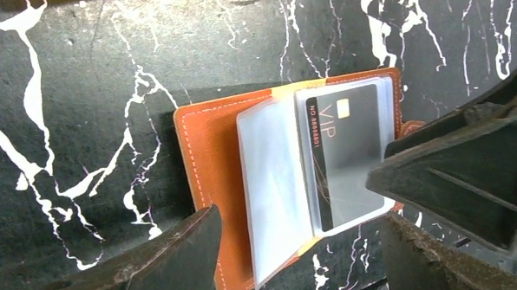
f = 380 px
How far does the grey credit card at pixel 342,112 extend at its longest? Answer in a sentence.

It's 3.3 inches long.

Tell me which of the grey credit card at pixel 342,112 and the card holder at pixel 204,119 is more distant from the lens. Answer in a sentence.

It's the grey credit card.

